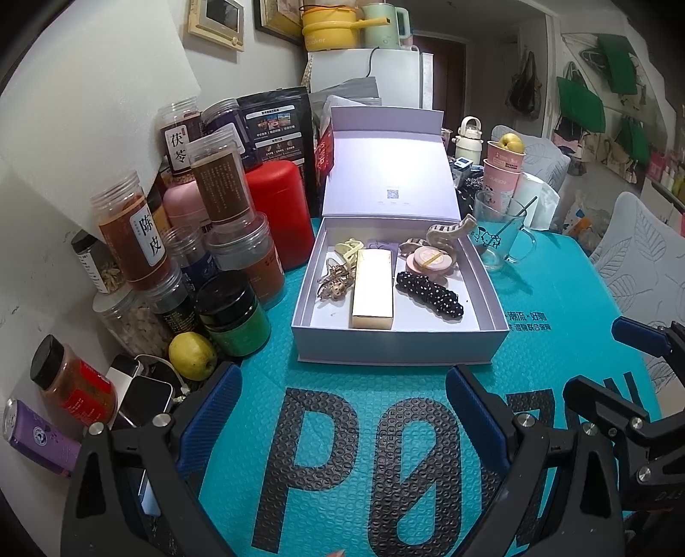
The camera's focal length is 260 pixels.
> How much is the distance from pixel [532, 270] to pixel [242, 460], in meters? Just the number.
0.504
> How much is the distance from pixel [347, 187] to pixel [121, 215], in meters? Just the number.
0.336
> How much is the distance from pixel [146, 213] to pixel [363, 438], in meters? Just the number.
0.300
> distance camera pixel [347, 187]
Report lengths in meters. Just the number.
0.412
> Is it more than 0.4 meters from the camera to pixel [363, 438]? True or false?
False
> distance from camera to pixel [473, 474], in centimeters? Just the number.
17.4
